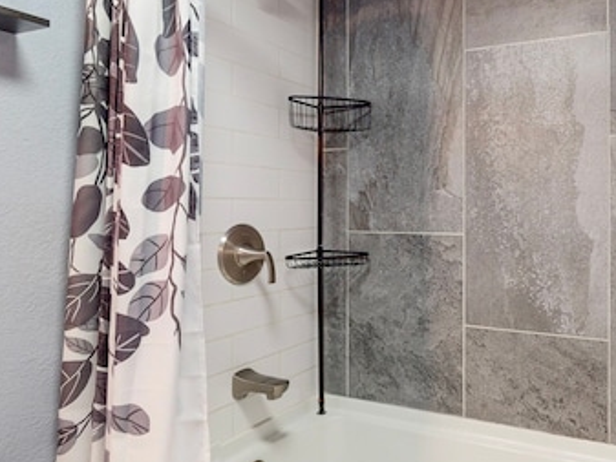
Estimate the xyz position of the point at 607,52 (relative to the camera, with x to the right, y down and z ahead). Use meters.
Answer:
(0.89, -0.53, 1.54)

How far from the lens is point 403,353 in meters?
1.93

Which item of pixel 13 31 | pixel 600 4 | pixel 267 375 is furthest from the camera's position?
pixel 267 375

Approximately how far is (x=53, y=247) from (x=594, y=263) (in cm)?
145

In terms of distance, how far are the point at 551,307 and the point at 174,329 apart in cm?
115

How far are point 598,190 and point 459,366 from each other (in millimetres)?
720

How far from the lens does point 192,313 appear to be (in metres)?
1.16

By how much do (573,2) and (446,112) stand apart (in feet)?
1.63

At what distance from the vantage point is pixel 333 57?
2.02 meters

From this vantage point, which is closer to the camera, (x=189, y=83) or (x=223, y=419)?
(x=189, y=83)

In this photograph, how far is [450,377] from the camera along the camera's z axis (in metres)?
1.84

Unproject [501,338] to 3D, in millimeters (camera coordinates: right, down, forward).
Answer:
(629, 346, 1737)

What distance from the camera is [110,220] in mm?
1198

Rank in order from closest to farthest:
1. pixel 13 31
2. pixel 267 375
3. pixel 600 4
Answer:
pixel 13 31
pixel 600 4
pixel 267 375

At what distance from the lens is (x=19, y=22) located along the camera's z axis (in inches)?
42.0

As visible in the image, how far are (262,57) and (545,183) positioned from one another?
39.7 inches

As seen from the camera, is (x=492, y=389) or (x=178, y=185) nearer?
(x=178, y=185)

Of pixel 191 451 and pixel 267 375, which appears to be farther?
pixel 267 375

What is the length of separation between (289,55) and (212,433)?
1.28 metres

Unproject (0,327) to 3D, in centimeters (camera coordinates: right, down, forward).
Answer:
(-59, 19, 111)

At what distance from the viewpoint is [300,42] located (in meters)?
1.99

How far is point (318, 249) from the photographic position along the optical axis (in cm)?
191

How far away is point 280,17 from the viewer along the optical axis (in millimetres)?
1890
